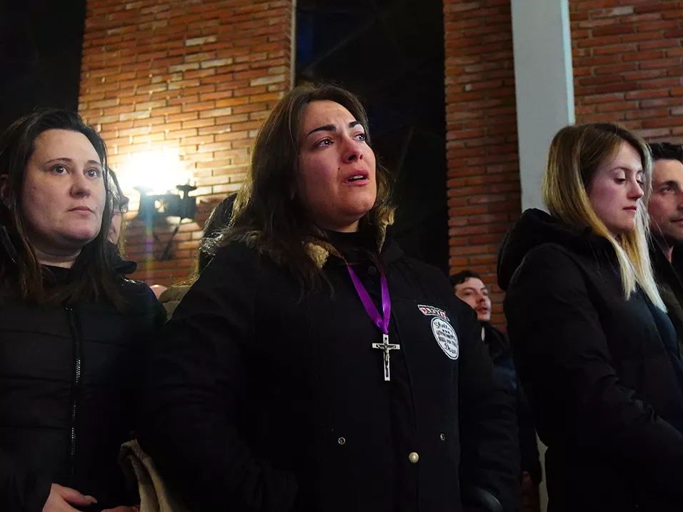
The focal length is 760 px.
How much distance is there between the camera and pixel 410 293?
1.80 metres

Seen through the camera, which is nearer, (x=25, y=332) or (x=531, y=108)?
(x=25, y=332)

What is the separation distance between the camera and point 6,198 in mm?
1899

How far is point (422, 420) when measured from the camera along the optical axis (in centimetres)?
160

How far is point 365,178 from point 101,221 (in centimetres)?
69

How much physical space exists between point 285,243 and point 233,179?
4673 millimetres

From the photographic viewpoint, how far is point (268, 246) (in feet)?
5.68

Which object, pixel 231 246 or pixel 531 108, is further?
pixel 531 108

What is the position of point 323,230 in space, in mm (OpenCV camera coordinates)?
(-44, -62, 1837)

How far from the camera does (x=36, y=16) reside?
7642 mm

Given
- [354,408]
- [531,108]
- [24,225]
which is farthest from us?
[531,108]

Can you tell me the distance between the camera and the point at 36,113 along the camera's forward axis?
1964 mm

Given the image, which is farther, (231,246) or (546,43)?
(546,43)

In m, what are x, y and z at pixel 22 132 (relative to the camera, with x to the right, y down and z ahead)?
(-0.79, -0.31, 1.91)

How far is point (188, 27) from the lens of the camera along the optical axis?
672cm

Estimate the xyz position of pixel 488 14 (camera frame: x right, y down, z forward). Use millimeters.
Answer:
(1153, -1895, 5974)

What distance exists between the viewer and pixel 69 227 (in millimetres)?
1844

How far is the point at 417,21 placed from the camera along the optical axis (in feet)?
21.6

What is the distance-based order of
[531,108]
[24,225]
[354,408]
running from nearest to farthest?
[354,408]
[24,225]
[531,108]

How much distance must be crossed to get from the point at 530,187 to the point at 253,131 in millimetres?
2325

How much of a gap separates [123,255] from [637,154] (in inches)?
61.9

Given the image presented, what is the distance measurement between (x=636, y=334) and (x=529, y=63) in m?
4.02

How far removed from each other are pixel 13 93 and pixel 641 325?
7.02 metres
